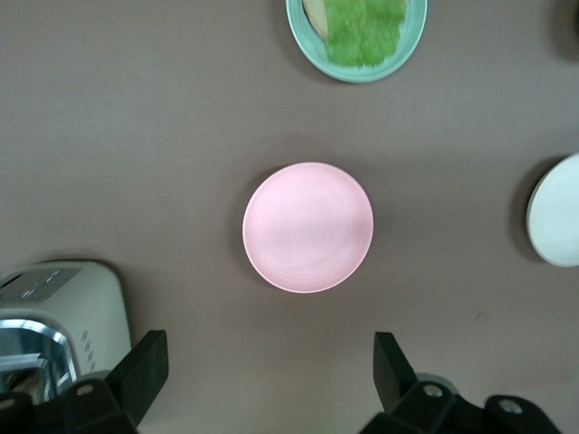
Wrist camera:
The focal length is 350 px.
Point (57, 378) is 182 mm above the table.
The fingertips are 370 mm off the table.
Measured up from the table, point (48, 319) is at 161 mm.
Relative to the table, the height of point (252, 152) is 0 mm.
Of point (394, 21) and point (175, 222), point (175, 222) is lower.
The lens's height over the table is 517 mm.
